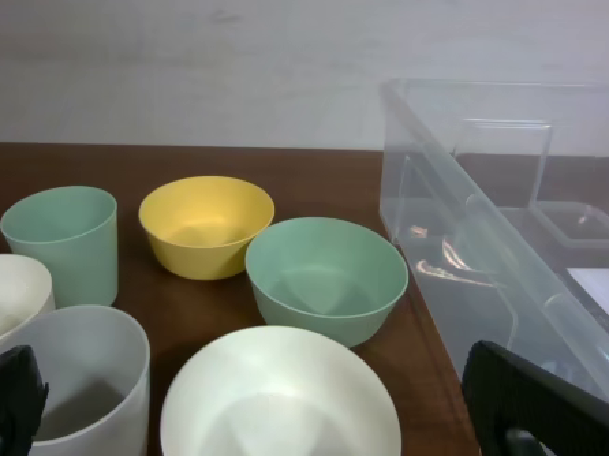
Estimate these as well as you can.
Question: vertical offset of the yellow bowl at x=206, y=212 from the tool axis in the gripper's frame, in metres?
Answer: 0.125 metres down

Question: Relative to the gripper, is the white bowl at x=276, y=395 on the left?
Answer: no

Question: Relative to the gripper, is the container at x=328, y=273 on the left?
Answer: no

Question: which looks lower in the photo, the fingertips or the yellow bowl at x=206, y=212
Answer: the fingertips

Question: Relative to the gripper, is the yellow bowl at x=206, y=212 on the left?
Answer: yes

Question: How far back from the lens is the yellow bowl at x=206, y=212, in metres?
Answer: 0.447 metres

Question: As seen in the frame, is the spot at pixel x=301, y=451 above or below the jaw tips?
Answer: below

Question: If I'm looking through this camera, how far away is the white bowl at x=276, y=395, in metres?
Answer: 0.274 metres

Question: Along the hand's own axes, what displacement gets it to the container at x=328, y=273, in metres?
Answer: 0.061 metres right, 0.147 metres down and 0.254 metres forward

